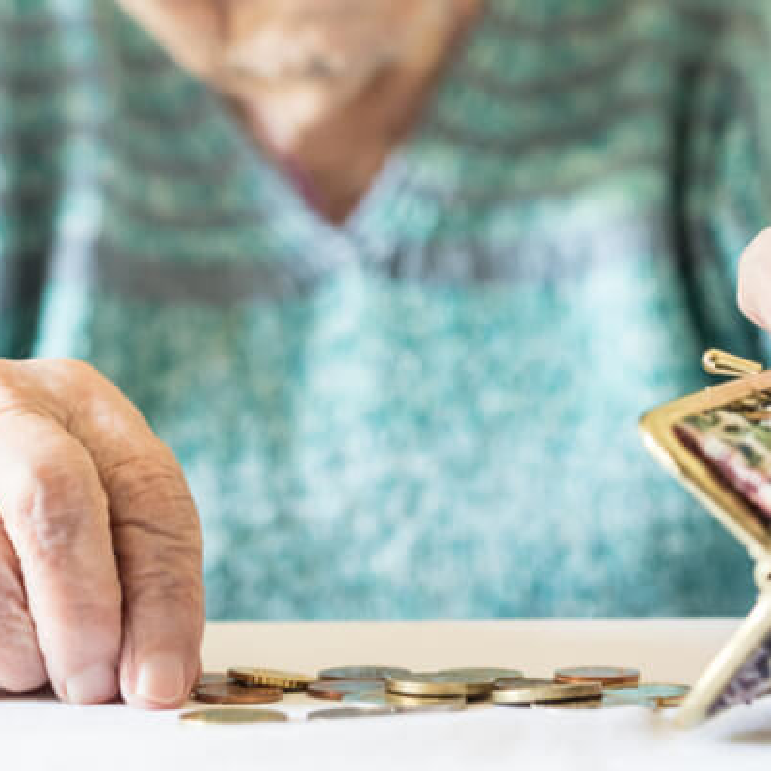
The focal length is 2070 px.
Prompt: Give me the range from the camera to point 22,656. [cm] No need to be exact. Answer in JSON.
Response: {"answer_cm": 44}

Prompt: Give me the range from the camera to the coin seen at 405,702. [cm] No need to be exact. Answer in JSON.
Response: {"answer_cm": 43}

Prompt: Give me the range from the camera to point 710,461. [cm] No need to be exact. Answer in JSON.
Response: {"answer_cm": 37}

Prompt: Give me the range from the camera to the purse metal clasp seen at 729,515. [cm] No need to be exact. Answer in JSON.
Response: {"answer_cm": 36}

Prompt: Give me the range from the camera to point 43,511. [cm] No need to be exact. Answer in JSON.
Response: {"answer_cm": 43}

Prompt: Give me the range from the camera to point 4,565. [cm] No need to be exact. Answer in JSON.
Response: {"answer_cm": 43}

